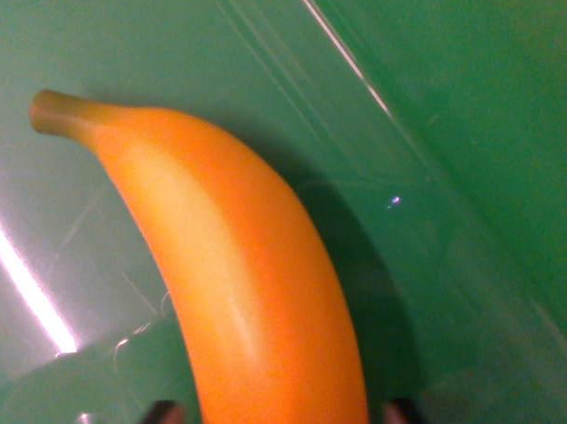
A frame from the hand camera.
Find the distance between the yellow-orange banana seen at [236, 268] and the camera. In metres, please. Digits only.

0.11

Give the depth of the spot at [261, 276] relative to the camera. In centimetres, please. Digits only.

11

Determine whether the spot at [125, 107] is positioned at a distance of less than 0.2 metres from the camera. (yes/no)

Yes.

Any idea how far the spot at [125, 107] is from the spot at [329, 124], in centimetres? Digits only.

5

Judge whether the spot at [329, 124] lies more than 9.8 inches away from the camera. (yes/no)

No.

